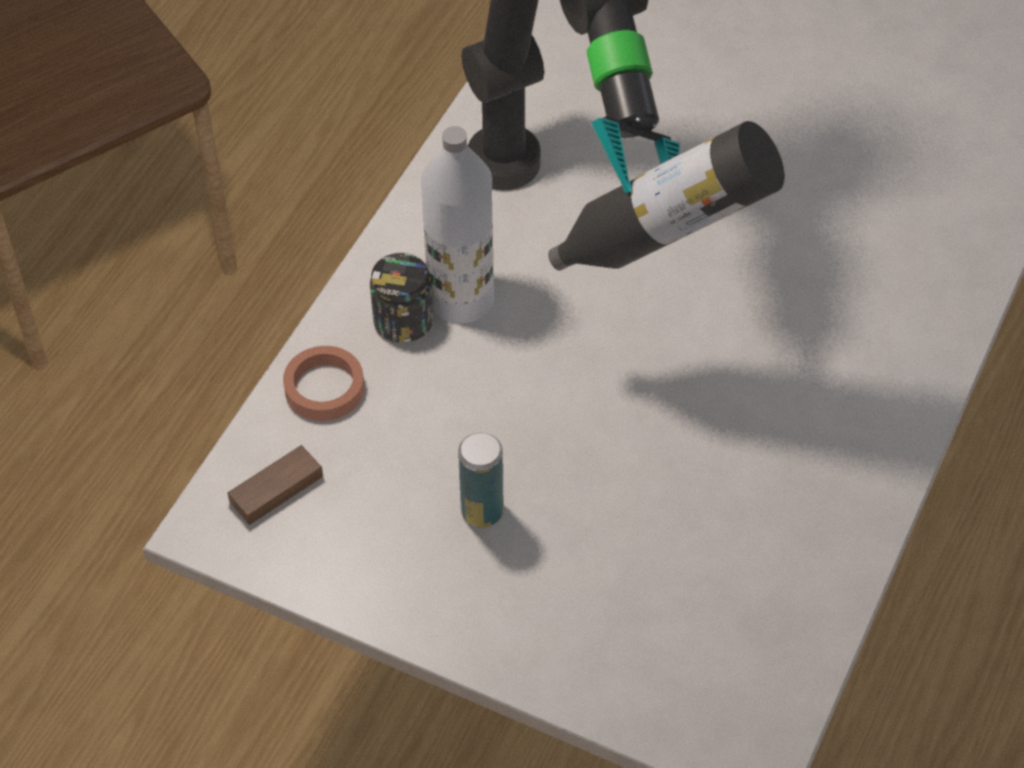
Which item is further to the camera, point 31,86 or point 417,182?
point 31,86

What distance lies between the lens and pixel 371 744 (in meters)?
3.122

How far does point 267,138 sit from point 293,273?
1.120ft

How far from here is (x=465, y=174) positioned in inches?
97.54

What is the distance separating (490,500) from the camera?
2441 millimetres

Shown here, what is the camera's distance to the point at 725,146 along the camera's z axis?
228.4 cm

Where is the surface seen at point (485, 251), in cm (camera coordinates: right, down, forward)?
(-3.4, -16.8, 258.7)

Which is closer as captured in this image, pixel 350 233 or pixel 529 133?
pixel 529 133

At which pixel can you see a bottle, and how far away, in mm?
[458, 230], 2529 mm

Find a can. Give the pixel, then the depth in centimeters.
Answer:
(481,479), 240.0 centimeters

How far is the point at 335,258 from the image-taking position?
3.701 metres

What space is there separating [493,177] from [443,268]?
0.820 ft

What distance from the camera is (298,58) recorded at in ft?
13.149

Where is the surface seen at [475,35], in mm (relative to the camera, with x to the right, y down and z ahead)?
(-72, -692, 4044)

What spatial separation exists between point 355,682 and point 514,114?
97.8cm

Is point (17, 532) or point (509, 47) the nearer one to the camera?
point (509, 47)

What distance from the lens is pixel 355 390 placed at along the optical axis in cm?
258.5

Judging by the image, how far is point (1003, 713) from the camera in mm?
3147

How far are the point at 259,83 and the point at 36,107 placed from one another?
741 mm
